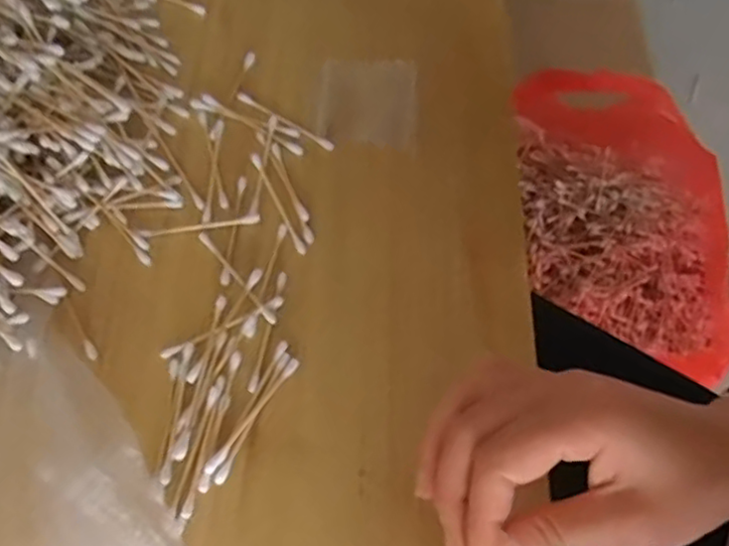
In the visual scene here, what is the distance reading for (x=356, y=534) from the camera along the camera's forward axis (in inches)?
13.14

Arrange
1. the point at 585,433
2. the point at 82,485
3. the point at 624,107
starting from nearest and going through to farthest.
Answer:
the point at 585,433
the point at 82,485
the point at 624,107

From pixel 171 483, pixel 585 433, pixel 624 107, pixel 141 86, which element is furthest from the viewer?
pixel 624 107

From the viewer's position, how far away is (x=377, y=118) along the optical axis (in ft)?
1.42

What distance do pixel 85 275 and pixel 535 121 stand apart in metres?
0.62

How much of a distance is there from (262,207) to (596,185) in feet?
1.60

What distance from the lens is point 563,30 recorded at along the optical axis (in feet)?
4.17

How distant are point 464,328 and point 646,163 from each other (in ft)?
1.66

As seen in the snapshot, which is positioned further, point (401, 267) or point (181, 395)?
point (401, 267)

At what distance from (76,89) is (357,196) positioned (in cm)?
17.4

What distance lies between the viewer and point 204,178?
0.41 metres

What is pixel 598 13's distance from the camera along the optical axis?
1.22m

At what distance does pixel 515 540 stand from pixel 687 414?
8.5 cm

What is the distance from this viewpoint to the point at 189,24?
463 millimetres

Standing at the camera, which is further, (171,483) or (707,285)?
(707,285)

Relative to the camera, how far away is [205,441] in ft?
1.12

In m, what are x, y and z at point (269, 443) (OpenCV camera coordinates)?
(-0.049, 0.089, 0.349)

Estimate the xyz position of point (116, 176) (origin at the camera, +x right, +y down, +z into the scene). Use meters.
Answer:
(-0.144, -0.056, 0.389)

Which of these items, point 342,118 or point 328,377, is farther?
point 342,118

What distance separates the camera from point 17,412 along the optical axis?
328mm

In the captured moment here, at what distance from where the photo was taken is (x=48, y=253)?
367 mm

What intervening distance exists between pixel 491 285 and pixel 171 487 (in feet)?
0.69

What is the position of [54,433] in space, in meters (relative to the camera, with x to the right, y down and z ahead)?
(-0.149, 0.077, 0.322)
